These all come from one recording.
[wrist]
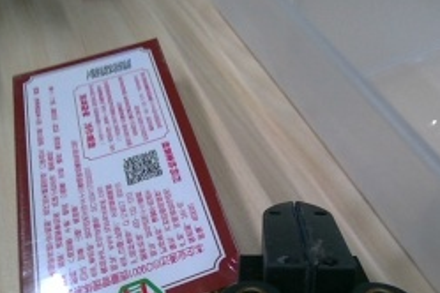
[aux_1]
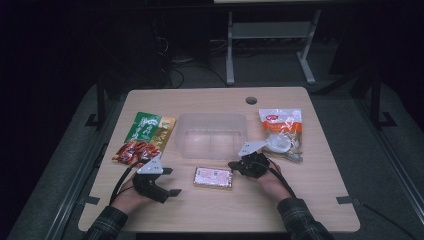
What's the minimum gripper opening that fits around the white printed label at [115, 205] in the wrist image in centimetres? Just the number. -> 4.9
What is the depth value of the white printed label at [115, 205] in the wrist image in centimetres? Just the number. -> 11.5
